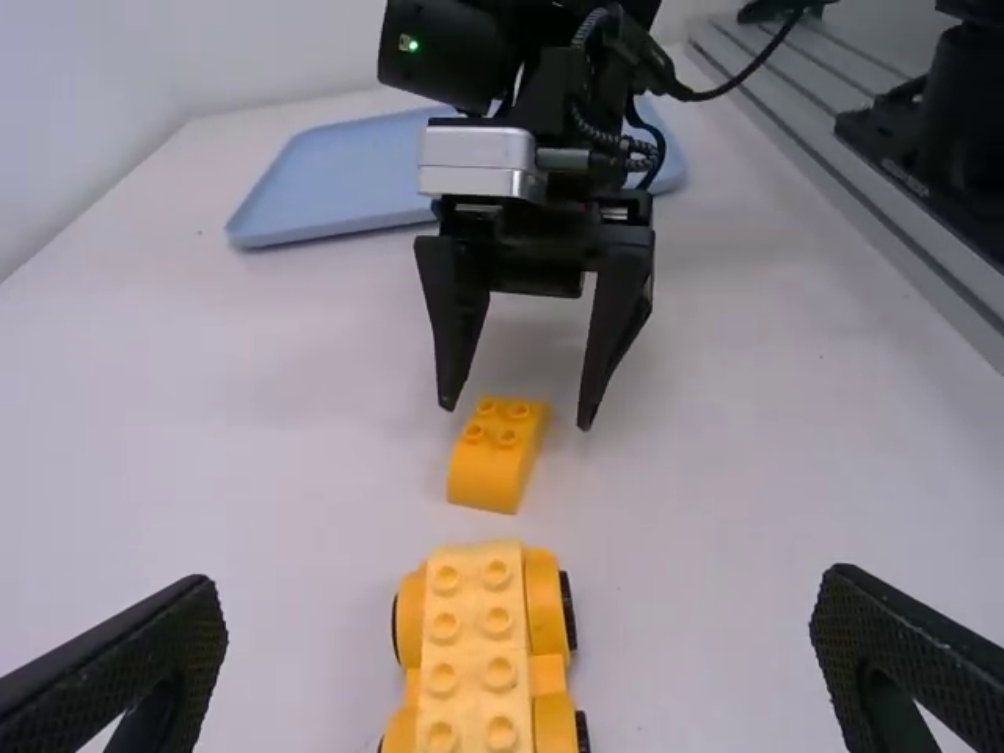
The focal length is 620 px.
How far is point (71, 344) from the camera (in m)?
0.42
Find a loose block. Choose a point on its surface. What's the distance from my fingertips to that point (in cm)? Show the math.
Where the fingertips would meet: pixel (518, 604), depth: about 9.5 cm
Loose block: pixel (498, 455), depth: about 26.3 cm
Forward = object depth - fingertip depth = 26.3 - 9.5 = 16.8 cm
Right of the fingertips: about -0.8 cm
Down from the fingertips: about -0.3 cm
Straight-line distance = sqrt(forward^2 + right^2 + down^2) = sqrt(16.8^2 + (-0.8)^2 + (-0.3)^2) = 16.8 cm
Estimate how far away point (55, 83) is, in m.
0.62
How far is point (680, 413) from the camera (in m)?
0.30
